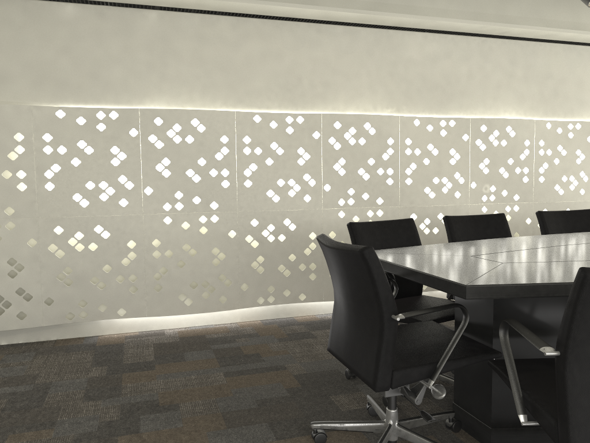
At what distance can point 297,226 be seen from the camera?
11.4ft

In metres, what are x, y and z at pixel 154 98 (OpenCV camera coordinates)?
(-0.88, -0.77, 3.22)

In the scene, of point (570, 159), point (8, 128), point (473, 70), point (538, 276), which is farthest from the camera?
point (570, 159)

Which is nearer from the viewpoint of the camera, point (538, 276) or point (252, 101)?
point (538, 276)

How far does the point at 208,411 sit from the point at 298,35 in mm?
2477

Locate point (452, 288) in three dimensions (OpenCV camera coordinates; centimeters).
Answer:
(46, 19, 148)

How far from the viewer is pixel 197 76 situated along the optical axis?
3287 millimetres

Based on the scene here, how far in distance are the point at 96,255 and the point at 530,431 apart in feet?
8.16

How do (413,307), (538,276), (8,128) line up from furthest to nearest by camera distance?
(8,128)
(413,307)
(538,276)

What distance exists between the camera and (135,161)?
124 inches

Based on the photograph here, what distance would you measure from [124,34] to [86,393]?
209cm

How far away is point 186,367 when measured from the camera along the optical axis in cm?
264

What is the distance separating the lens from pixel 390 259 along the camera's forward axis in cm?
190

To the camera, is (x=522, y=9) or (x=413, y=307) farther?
(x=522, y=9)

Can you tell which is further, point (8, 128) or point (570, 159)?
point (570, 159)

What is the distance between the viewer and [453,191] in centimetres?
383

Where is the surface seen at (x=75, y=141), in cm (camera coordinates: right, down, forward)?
(-131, -48, 305)

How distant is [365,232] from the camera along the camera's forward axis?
7.97ft

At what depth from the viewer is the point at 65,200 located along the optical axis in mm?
3038

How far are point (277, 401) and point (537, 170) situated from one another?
9.75 ft

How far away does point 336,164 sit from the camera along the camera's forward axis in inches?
142

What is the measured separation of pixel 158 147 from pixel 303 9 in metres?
1.26

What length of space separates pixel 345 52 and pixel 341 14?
1.03 feet
